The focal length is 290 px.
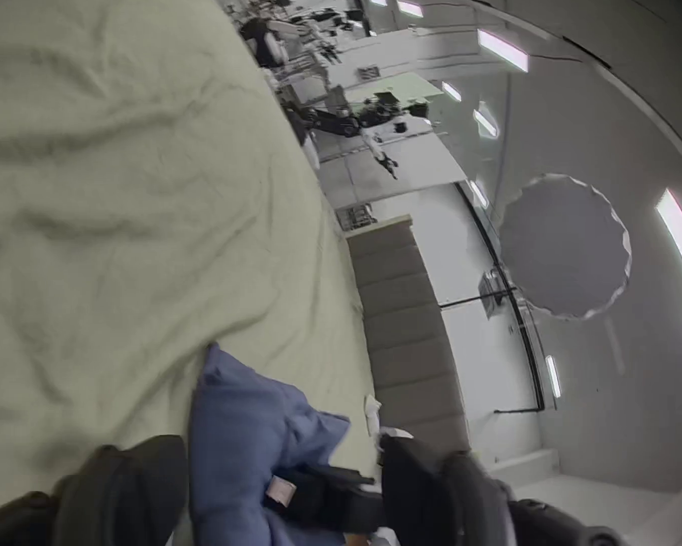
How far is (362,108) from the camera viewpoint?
8.496 feet

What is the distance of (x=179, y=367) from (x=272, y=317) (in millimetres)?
168

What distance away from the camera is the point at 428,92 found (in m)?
3.279

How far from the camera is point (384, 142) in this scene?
11.564ft

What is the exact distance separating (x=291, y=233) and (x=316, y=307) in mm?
142

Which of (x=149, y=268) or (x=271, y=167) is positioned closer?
(x=149, y=268)

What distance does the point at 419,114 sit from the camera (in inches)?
101.47

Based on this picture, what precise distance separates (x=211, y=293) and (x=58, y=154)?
14.8 cm

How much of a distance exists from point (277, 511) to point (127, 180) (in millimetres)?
261

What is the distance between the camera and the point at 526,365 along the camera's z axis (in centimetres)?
551.6

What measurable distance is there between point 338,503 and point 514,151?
8.795 m

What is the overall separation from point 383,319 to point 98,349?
1204 mm

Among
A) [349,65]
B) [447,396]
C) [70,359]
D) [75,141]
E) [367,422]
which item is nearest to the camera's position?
[70,359]

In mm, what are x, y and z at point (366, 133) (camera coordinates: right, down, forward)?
(275, -1276, 2476)

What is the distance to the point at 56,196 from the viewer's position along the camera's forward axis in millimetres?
87

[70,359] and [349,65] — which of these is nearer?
[70,359]

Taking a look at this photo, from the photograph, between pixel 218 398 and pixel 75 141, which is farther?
pixel 218 398

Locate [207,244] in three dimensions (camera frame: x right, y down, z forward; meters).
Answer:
(-0.109, -0.026, 0.220)

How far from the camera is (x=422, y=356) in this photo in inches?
44.14

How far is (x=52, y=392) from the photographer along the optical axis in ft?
0.207

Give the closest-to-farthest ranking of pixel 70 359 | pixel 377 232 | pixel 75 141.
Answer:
pixel 70 359
pixel 75 141
pixel 377 232

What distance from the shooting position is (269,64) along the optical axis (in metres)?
3.051

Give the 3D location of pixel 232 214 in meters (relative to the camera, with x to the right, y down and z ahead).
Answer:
(-0.111, -0.064, 0.282)
